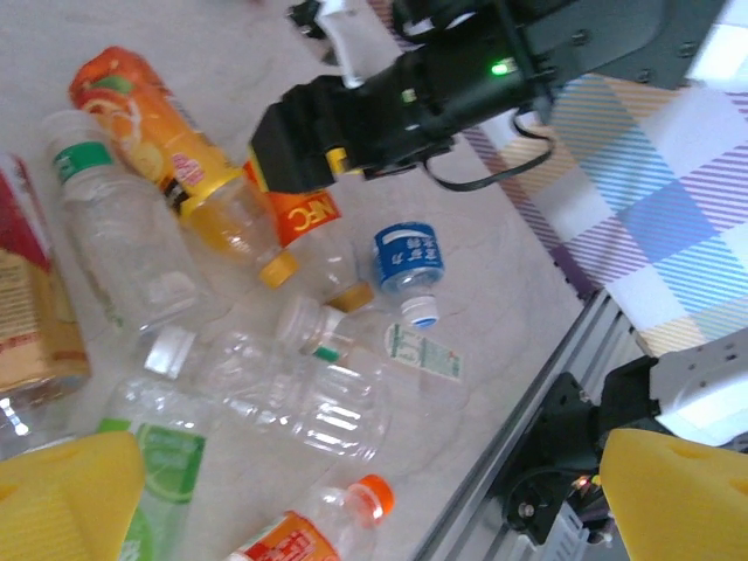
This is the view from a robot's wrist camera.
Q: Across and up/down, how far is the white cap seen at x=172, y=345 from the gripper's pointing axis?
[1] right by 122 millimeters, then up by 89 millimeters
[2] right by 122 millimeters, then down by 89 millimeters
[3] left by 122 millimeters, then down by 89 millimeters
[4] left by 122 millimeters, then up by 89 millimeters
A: [3] left by 122 millimeters, then down by 89 millimeters
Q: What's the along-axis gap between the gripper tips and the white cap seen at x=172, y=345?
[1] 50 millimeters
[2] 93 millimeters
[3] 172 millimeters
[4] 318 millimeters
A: [3] 172 millimeters
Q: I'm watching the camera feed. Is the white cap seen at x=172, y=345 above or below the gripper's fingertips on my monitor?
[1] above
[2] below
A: [1] above
